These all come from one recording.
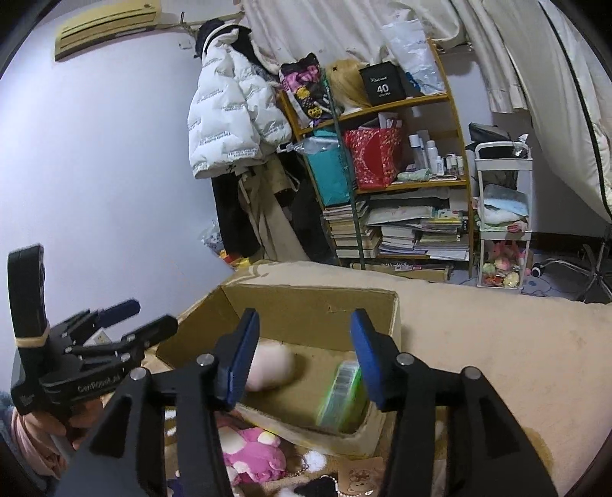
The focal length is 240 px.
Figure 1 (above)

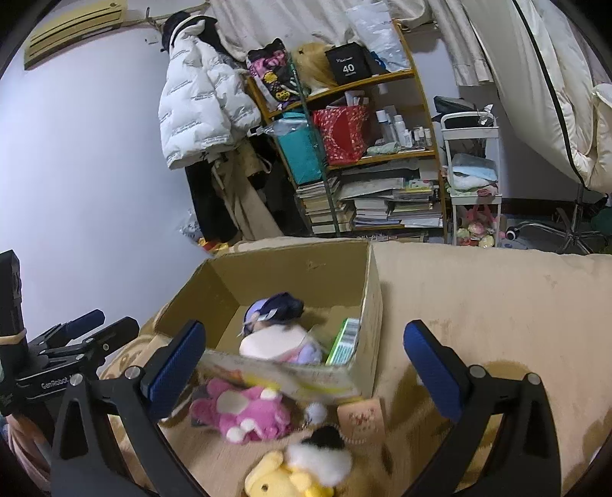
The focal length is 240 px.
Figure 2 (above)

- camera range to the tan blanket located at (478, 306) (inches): 9.3
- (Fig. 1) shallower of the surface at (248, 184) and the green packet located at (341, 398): green packet located at (341, 398)
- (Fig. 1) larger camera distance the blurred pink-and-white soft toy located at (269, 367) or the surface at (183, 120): surface at (183, 120)
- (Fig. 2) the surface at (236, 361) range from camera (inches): 7.4
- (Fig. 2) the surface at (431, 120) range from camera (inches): 25.4
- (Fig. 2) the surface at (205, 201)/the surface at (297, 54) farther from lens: surface at (205, 201)
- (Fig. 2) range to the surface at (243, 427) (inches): 7.0
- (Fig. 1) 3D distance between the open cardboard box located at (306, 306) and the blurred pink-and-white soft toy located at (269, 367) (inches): 3.3
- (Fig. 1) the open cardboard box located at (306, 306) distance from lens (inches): 10.7
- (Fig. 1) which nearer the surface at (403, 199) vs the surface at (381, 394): surface at (381, 394)
